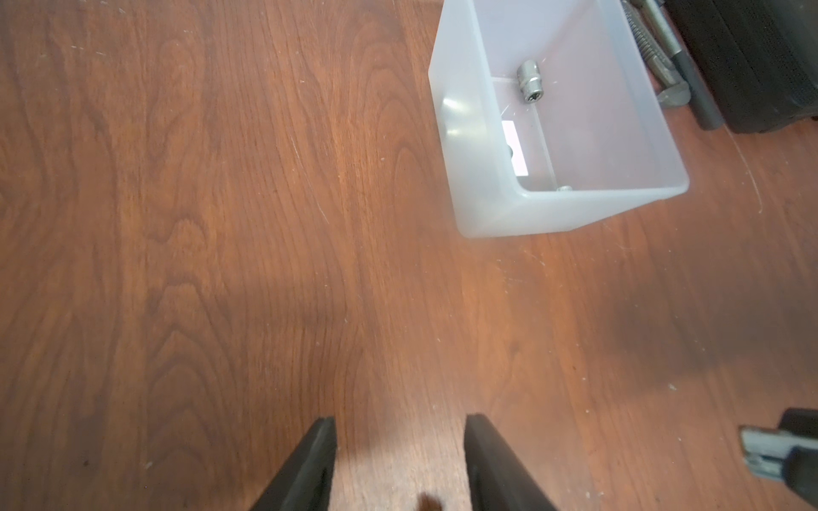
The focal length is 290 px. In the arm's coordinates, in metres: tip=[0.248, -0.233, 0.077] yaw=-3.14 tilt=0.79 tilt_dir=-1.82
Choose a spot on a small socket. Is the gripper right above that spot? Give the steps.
Small socket: pixel (529, 78)
Where the gripper would land: (374, 395)
Offset right in the image ≈ 0.116 m
Offset up in the image ≈ 0.216 m
Image right, in the arm's axes = (cos(yaw), sin(yaw)) = (cos(-3.14), sin(-3.14)) = (-1.000, -0.002)
Image up, in the arm's axes = (-sin(yaw), cos(yaw)) = (0.002, -1.000)
Move = offset right · image right + offset up · image up = 0.116 · (-1.000, -0.002) + 0.216 · (0.002, -1.000) = (-0.116, -0.216) m
Goal = tip + move = (0.248, -0.233) + (-0.116, -0.216) = (0.132, -0.449) m
Distance to move = √((-0.116)² + (-0.216)²) = 0.245 m
Lined up (within 0.02 m)? 0.245 ≥ 0.02, so no
